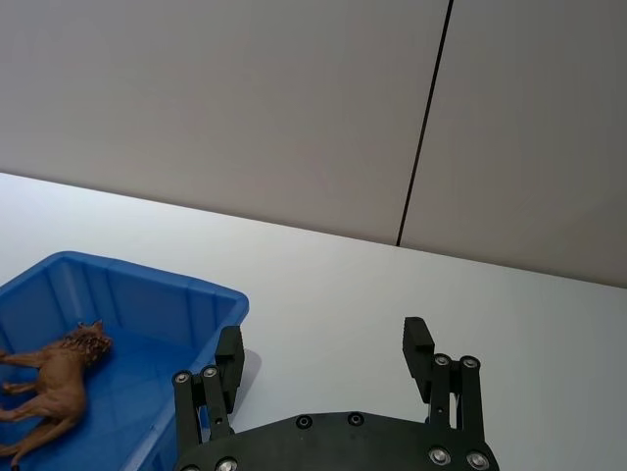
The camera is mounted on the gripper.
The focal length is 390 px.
From the look of it, point (102, 101) is 52.2 cm from the camera.
Out of point (352, 85) and point (324, 184), the one further from the camera is point (324, 184).
The distance from the camera to point (326, 391) is 31.3 cm.
The estimated depth of point (500, 151) from the camera is 43.5 cm.
